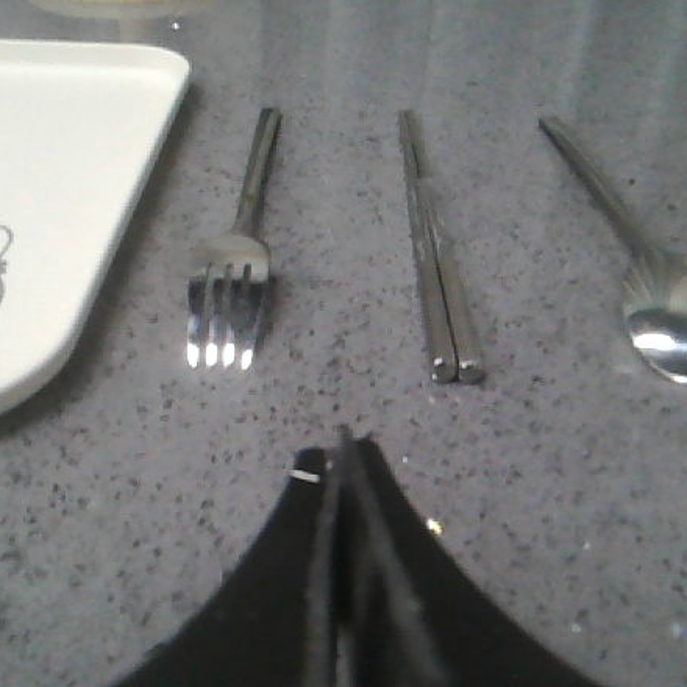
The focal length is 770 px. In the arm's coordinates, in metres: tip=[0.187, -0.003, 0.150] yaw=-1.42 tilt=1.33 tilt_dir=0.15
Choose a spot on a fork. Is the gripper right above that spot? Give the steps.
Fork: at (230, 280)
Going straight down, the gripper lands at: (352, 679)
Gap right in the image ≈ -0.033 m
Gap up in the image ≈ 0.114 m
Image right, in the arm's axes = (cos(yaw), sin(yaw)) = (cos(-1.42), sin(-1.42)) = (0.150, -0.989)
Image up, in the arm's axes = (-sin(yaw), cos(yaw)) = (0.989, 0.150)
Move = gap right * image right + gap up * image up = -0.033 * (0.150, -0.989) + 0.114 * (0.989, 0.150) = (0.108, 0.050) m
New position = tip + move = (0.187, -0.003) + (0.108, 0.050) = (0.295, 0.047) m
Distance to move = sqrt(0.108^2 + 0.050^2) = 0.119 m
Lined up (within 0.02 m)? 0.119 >= 0.02, so no
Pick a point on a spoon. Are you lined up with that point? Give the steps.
Spoon: at (684, 319)
Going straight down, the gripper lands at: (352, 679)
Gap right in the image ≈ 0.105 m
Gap up in the image ≈ 0.113 m
Image right, in the arm's axes = (cos(yaw), sin(yaw)) = (cos(-1.42), sin(-1.42)) = (0.150, -0.989)
Image up, in the arm's axes = (-sin(yaw), cos(yaw)) = (0.989, 0.150)
Move = gap right * image right + gap up * image up = 0.105 * (0.150, -0.989) + 0.113 * (0.989, 0.150) = (0.128, -0.087) m
New position = tip + move = (0.187, -0.003) + (0.128, -0.087) = (0.315, -0.090) m
Distance to move = sqrt(0.128^2 + (-0.087)^2) = 0.155 m
Lined up (within 0.02 m)? 0.155 >= 0.02, so no
